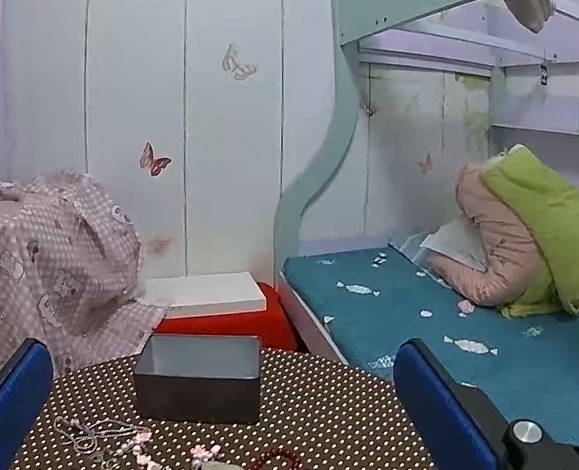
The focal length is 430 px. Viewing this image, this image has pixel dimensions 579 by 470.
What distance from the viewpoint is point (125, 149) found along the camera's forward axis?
1.572 m

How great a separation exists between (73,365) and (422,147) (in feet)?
5.593

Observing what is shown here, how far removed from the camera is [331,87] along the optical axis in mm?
1742

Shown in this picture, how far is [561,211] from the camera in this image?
4.133ft

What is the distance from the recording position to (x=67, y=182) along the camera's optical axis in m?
1.362

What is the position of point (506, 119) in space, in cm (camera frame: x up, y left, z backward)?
(56.5, -112.2, -191.3)

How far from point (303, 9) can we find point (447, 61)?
0.735 m

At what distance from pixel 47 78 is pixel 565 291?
2057mm

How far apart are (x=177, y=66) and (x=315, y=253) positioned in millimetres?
988

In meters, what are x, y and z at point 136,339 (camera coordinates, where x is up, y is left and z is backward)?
(-0.363, 0.517, -1.365)

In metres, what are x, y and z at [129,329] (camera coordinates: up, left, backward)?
(-0.330, 0.543, -1.375)

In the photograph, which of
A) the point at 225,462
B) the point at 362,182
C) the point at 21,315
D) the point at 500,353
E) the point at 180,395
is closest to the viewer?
the point at 225,462

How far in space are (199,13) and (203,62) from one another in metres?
0.209

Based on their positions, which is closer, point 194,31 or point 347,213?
point 194,31

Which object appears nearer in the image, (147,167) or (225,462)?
(225,462)

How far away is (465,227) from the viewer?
5.148ft

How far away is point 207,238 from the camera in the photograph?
1760mm

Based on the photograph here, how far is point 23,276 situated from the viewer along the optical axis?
0.851 meters

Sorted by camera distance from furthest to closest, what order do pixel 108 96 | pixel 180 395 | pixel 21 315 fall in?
pixel 108 96
pixel 21 315
pixel 180 395

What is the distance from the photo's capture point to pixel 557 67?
1544 millimetres

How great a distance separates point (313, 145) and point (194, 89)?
54.8 centimetres

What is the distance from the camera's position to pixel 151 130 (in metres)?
1.583

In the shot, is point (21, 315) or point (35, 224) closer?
point (21, 315)
